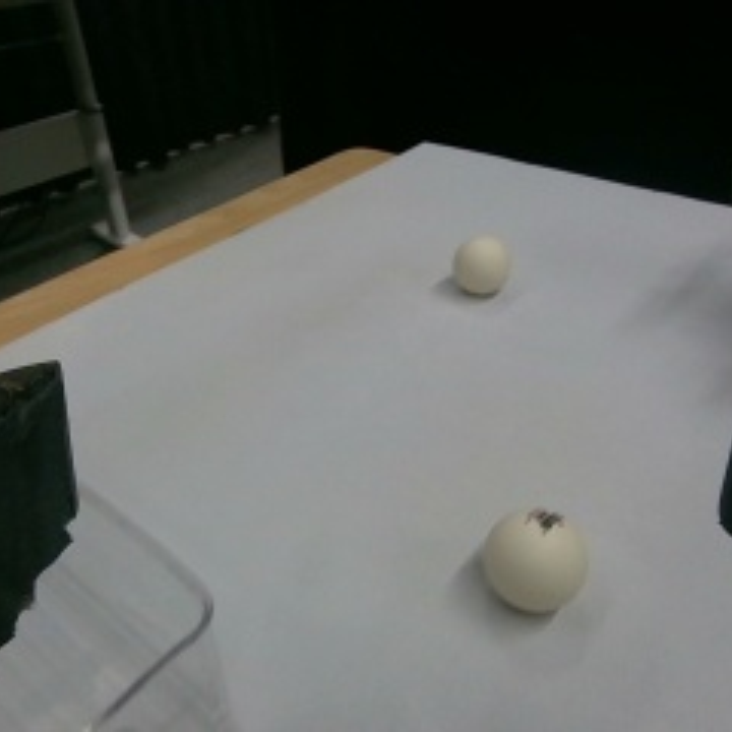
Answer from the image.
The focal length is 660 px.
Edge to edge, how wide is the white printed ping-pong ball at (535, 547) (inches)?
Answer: approximately 1.5 inches
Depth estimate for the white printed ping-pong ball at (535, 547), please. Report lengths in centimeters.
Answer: approximately 25.1 centimeters
